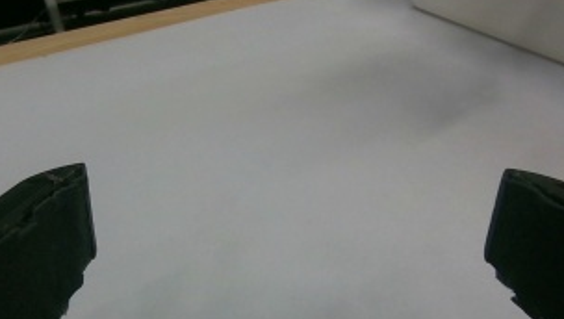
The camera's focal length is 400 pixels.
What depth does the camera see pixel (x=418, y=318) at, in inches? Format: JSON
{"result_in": 7.0}
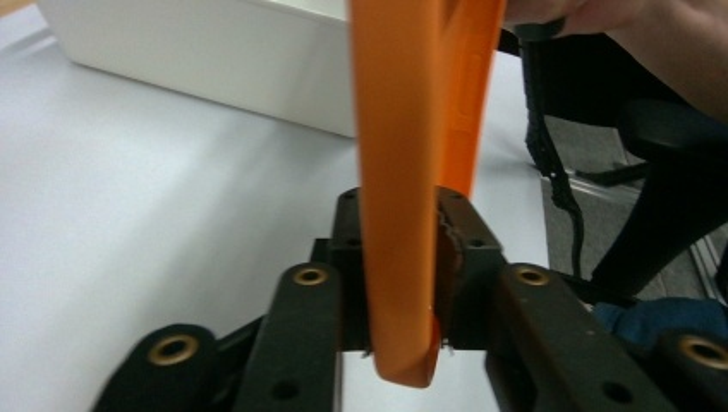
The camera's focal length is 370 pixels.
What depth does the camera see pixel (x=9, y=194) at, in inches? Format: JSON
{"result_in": 8.7}
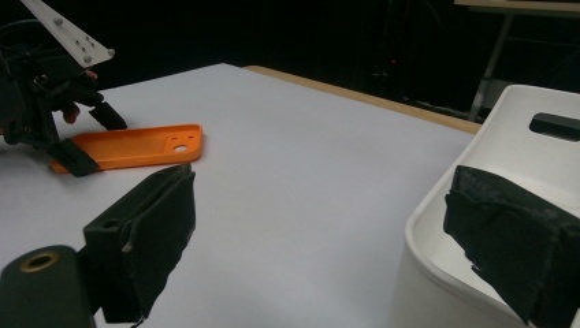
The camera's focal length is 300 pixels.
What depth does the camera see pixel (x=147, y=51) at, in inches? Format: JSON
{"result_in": 41.5}
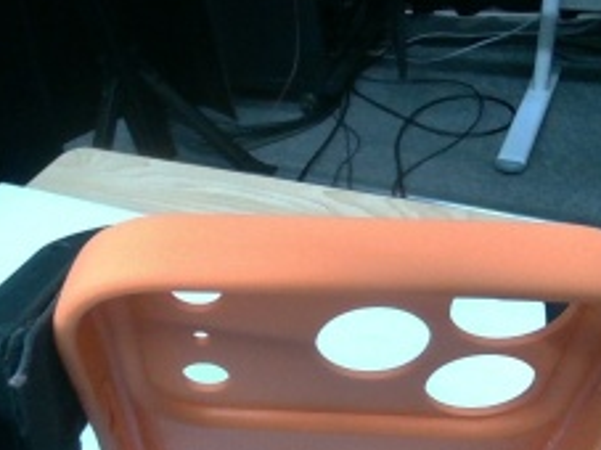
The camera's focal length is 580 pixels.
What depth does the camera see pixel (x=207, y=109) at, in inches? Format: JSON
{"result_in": 63.3}
